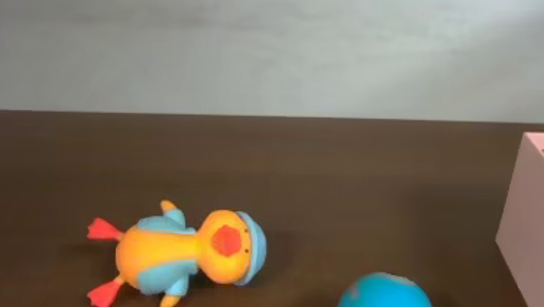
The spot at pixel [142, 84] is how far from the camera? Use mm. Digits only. 635
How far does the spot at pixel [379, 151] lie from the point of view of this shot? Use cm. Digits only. 53.4
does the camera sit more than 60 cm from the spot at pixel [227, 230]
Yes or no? No.
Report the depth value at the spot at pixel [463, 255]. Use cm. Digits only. 36.5
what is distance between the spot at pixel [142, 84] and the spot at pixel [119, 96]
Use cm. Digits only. 3.7
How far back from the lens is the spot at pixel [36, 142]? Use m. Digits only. 0.582
